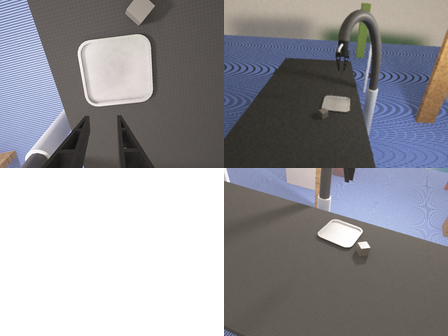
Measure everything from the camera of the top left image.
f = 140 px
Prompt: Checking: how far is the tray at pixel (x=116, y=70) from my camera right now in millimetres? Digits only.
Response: 396

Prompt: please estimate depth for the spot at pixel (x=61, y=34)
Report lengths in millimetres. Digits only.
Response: 378

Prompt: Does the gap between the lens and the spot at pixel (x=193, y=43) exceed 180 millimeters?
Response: yes

